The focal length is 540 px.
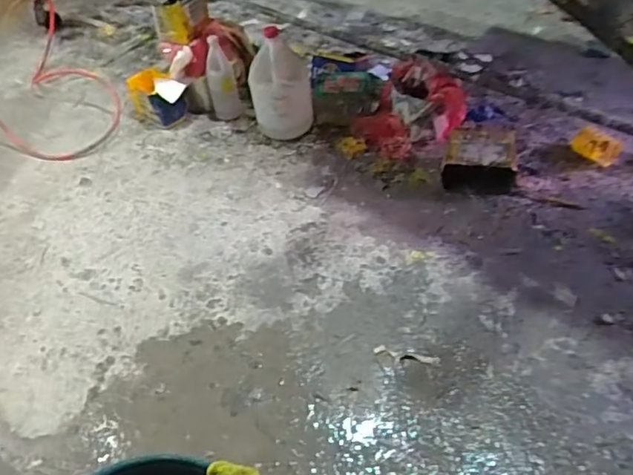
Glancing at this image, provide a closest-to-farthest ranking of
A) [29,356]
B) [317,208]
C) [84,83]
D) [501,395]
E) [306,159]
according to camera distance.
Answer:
[501,395], [29,356], [317,208], [306,159], [84,83]

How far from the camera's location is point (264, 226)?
1353mm

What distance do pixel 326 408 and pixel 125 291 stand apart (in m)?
0.551

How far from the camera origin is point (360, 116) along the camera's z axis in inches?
62.61

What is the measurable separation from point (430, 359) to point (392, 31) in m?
1.438

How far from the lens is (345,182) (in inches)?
57.30

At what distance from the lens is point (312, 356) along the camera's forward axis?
1.089m

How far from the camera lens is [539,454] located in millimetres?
930

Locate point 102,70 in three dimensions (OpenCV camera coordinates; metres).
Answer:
(-0.788, -0.615, 1.985)

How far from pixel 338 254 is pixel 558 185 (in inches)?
23.40

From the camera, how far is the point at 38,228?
1405 mm

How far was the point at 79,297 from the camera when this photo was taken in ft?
4.072

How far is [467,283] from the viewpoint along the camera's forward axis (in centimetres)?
118.1

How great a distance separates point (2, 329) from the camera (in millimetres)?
1192

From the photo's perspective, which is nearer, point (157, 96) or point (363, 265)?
point (363, 265)

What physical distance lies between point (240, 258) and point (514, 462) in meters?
0.715

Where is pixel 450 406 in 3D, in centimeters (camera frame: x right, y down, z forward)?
(24.7, 31.0, 99.3)

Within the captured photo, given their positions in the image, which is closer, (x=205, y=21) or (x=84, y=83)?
(x=205, y=21)

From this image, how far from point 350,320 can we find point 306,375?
5.96 inches

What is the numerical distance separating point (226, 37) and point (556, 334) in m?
1.226

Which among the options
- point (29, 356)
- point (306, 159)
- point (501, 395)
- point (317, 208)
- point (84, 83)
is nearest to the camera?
point (501, 395)

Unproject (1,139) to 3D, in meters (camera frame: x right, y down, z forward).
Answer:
(-0.991, -0.307, 1.702)

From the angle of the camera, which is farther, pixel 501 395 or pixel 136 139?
pixel 136 139
